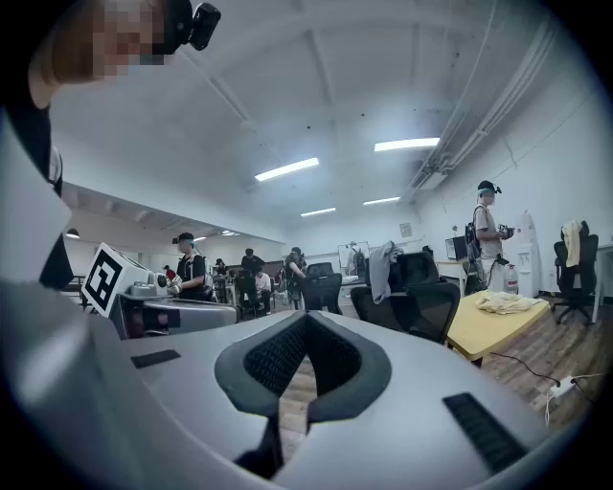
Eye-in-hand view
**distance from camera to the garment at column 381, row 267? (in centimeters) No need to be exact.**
54

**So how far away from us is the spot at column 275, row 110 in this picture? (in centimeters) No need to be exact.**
197

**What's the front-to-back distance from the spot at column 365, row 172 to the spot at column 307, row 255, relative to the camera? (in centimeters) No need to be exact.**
180

